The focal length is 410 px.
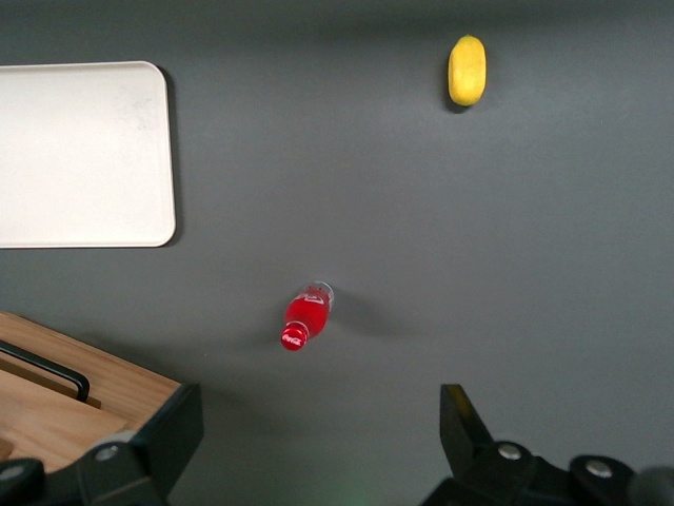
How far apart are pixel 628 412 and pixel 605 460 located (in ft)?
2.243

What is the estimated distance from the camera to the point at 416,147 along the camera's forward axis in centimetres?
58.5

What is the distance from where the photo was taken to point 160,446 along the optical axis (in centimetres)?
11.0

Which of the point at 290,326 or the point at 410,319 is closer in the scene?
the point at 290,326

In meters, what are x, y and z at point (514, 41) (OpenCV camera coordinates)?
(0.240, -0.294, 0.558)

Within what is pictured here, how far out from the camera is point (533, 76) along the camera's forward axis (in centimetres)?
56.3

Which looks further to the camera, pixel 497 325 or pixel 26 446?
pixel 497 325

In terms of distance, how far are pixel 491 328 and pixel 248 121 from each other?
1.563ft

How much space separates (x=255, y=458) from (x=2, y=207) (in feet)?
1.857

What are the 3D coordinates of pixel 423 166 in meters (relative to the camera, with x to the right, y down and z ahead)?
(0.119, -0.127, 0.587)

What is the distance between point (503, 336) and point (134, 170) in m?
0.616

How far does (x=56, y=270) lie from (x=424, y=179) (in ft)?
1.943

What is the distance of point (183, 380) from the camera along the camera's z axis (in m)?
0.651

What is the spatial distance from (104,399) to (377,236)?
44.0 centimetres

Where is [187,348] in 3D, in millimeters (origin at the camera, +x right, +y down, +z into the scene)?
(-245, 151, 644)

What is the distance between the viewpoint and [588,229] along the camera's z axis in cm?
58.7

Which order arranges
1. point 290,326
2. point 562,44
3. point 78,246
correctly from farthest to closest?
point 78,246, point 562,44, point 290,326

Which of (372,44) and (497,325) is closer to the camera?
(372,44)

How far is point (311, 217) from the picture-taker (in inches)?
23.93

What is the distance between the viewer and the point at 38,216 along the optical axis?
0.630m

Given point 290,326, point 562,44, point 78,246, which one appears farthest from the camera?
point 78,246

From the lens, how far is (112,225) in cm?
62.6

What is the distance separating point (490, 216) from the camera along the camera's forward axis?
1.942 feet
